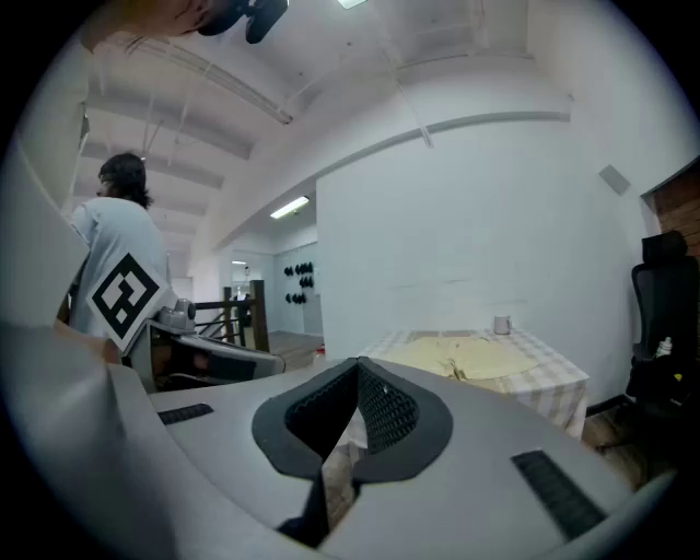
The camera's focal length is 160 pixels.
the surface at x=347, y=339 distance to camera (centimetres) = 120.4
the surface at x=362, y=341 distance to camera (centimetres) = 113.8
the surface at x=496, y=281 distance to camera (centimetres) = 74.6
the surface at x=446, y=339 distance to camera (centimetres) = 72.9
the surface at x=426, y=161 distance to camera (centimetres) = 94.4
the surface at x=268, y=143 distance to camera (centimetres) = 198.3
